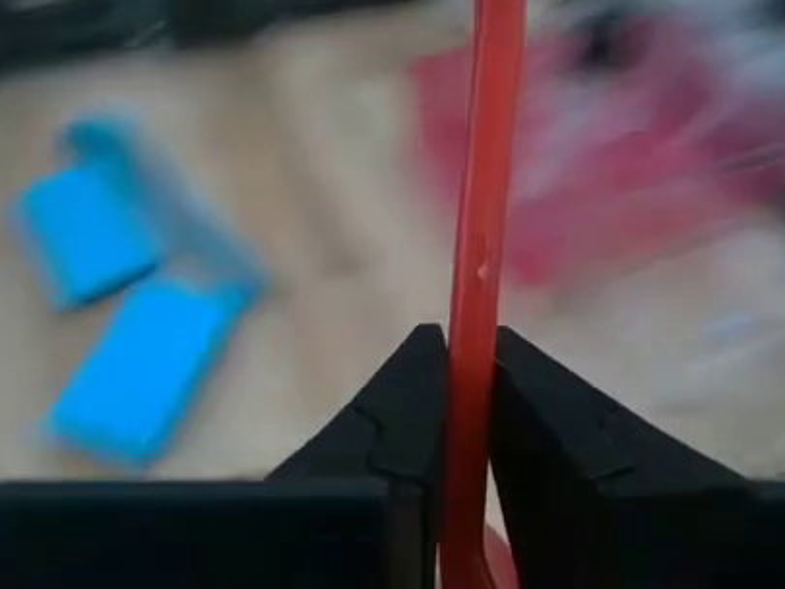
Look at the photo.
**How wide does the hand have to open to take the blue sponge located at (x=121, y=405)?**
6.2 cm.

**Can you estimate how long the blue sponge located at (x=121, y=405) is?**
10.4 cm.

